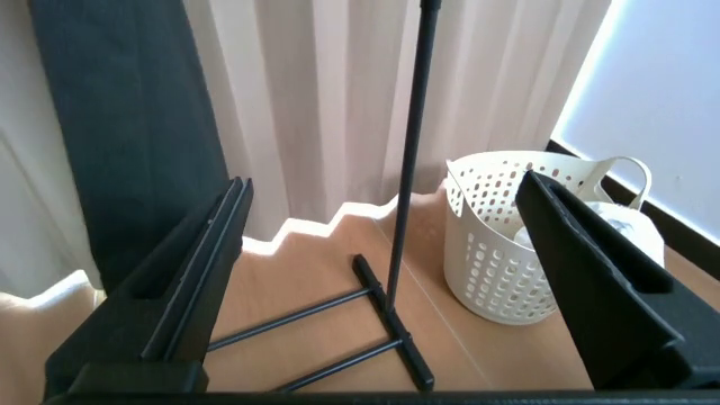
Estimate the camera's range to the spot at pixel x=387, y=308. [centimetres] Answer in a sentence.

It's roughly 96cm from the lens.

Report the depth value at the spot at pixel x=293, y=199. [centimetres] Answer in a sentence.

It's 119cm away.

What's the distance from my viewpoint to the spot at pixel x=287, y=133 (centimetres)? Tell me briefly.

Roughly 102cm.

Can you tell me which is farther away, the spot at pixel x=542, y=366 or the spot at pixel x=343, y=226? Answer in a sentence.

My answer is the spot at pixel x=343, y=226.

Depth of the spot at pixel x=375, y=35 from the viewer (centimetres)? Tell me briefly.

Roughly 93cm.

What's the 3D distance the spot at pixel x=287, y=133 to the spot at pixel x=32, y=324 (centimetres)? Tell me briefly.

84cm or so.

